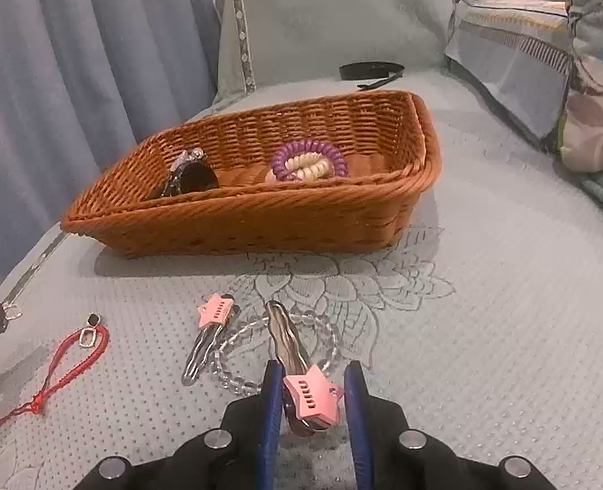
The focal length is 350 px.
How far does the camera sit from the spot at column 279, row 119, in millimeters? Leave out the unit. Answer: 336
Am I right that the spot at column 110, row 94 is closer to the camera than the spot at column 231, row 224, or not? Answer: nope
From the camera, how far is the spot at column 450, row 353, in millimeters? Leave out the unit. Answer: 151
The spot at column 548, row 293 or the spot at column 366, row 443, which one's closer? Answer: spot at column 366, row 443
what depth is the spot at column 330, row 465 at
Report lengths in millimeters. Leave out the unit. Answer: 118
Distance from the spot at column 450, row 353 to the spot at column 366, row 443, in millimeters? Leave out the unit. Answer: 96
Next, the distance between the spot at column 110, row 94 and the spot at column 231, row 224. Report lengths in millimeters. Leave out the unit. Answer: 727
